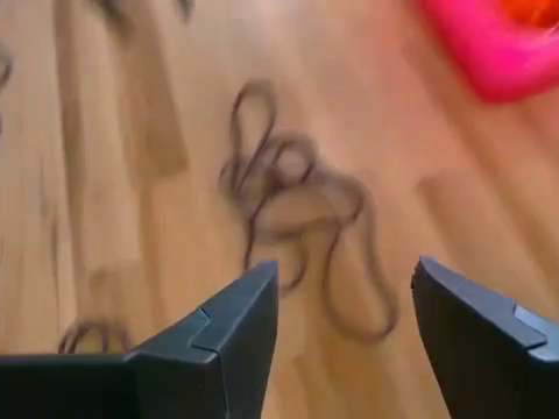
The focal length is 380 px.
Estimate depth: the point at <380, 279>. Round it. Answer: about 22 centimeters
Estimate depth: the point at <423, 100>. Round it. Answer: about 26 centimeters
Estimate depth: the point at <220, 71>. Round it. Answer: about 30 centimeters
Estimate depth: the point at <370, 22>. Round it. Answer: about 30 centimeters
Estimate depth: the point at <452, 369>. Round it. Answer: about 8 centimeters
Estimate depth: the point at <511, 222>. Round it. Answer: about 22 centimeters
